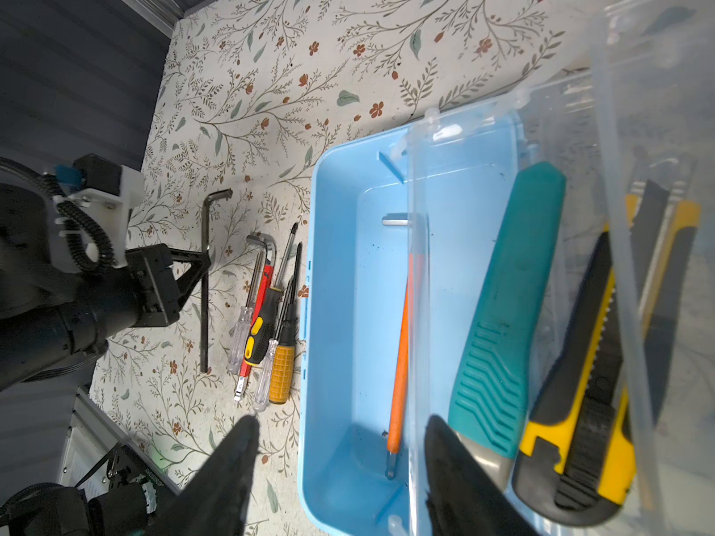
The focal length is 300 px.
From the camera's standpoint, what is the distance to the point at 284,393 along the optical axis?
1.018 ft

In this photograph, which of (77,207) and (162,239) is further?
(162,239)

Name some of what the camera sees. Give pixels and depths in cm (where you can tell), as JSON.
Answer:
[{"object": "blue box", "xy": [355, 325], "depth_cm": 29.6}, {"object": "orange-sleeved hex key", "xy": [401, 334]}]

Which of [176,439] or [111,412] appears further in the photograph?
[111,412]

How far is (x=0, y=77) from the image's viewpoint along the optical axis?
0.42m

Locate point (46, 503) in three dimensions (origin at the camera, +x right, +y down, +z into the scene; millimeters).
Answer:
(-341, 242, 315)

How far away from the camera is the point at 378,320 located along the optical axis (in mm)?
285

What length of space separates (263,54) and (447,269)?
0.40 m

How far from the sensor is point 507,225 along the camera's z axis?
16.8cm

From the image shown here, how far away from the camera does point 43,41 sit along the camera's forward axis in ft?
1.50

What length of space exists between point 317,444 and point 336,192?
201 mm

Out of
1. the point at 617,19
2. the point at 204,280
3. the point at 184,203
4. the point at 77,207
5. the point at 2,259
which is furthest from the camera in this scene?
the point at 184,203

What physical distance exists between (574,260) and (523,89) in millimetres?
87

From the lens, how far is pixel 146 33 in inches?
23.01

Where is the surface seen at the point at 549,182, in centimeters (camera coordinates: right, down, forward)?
(10.0, -4.2, 16.3)

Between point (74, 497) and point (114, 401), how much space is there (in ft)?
0.60

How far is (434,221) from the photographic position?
0.894 feet

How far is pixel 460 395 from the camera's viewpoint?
0.539 feet
